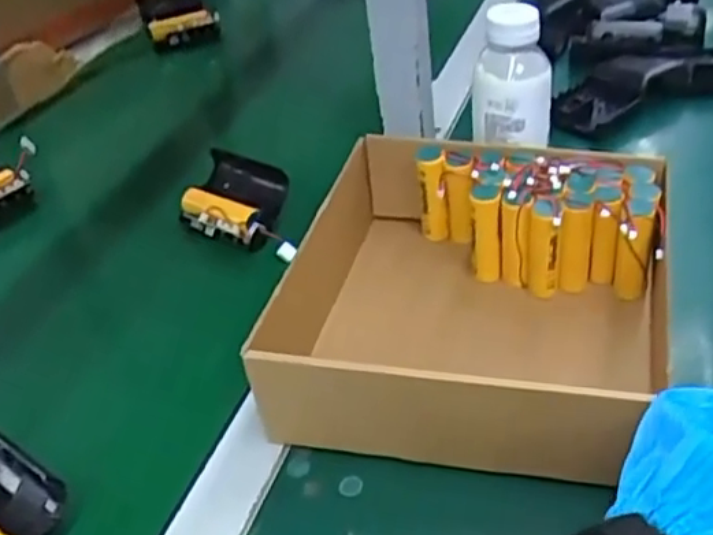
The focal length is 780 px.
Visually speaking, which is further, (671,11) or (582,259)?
(671,11)

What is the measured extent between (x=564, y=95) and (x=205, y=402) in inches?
22.43

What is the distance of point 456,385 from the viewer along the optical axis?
1.306 ft

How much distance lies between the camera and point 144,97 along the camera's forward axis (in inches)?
40.22

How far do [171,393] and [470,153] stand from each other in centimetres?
58.0

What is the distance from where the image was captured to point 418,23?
651 mm

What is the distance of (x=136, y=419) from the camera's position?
0.96 m

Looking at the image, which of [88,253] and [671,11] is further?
[88,253]

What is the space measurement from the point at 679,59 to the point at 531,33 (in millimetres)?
309

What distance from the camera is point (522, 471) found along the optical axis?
42.7cm

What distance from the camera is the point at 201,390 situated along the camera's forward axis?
1002 millimetres

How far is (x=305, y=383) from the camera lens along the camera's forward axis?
0.43 m

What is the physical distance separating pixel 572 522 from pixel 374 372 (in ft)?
0.44

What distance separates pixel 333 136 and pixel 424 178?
58.0cm

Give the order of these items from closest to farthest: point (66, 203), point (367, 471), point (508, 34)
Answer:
point (367, 471) → point (508, 34) → point (66, 203)

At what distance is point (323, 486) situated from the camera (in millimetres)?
449

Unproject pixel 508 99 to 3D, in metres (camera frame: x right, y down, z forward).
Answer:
(0.116, -0.127, 0.587)

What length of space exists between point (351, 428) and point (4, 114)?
0.60m

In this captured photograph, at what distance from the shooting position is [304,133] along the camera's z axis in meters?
1.15

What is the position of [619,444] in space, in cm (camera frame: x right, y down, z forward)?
(13.8, 9.3, 39.2)

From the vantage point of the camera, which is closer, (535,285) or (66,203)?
(535,285)

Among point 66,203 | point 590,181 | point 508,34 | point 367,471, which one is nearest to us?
point 367,471

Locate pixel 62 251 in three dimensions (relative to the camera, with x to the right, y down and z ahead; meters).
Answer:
(-0.337, -0.017, 0.980)
